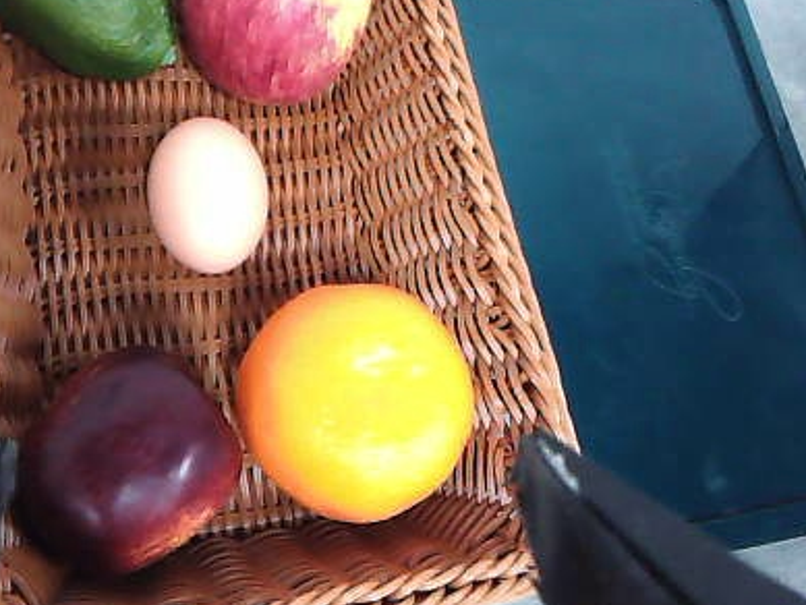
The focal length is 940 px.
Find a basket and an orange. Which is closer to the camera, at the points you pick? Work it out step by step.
Basket: pixel (46, 270), depth: about 34.2 cm
Orange: pixel (355, 382), depth: about 28.7 cm
Compare the depths: 28.7 < 34.2
Answer: orange
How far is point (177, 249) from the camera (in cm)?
32.8
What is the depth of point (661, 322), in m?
0.398
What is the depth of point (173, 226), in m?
0.325
